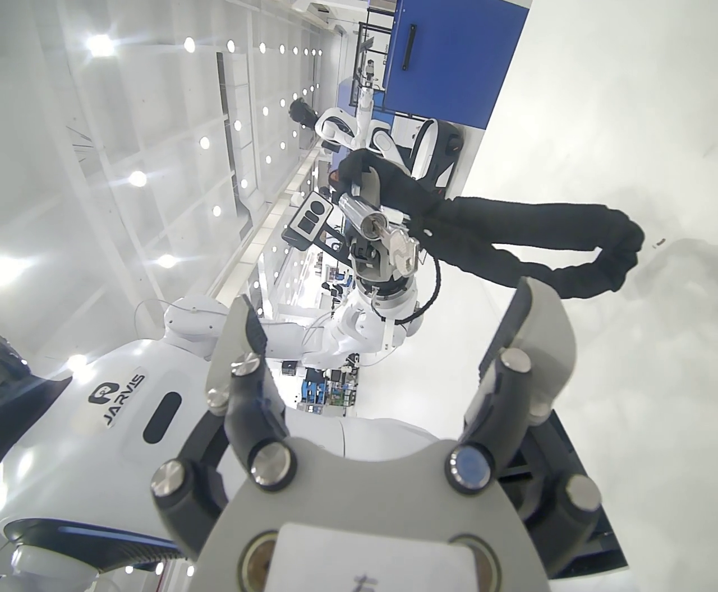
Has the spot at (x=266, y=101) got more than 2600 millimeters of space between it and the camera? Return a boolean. true
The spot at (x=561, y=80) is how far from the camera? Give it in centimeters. 38 centimeters
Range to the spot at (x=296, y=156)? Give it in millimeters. 6268 millimeters
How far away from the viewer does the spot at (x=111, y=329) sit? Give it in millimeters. 3203 millimeters
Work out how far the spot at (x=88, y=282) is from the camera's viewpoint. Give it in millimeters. 2873 millimeters
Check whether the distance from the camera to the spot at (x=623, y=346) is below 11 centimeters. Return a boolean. false
